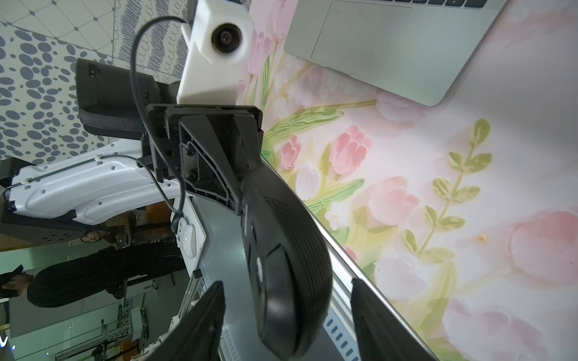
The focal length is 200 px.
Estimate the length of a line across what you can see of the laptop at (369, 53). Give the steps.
True span ~ 29.1 cm
Edge pixels: (288, 53), (472, 53)
Span in pixels = 472 - 288 = 184 px
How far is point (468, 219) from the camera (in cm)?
22.0
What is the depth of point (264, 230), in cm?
8.7
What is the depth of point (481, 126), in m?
0.21
